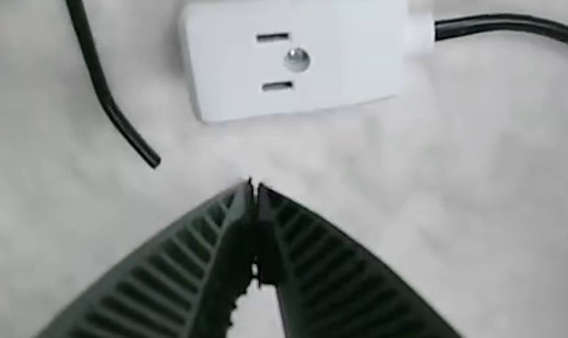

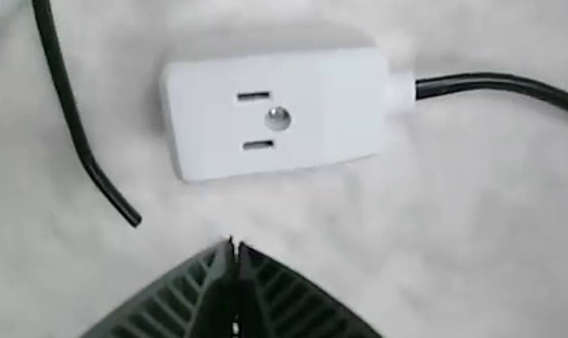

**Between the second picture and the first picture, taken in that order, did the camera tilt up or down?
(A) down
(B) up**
A

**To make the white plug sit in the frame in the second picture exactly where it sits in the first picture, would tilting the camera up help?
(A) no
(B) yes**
A

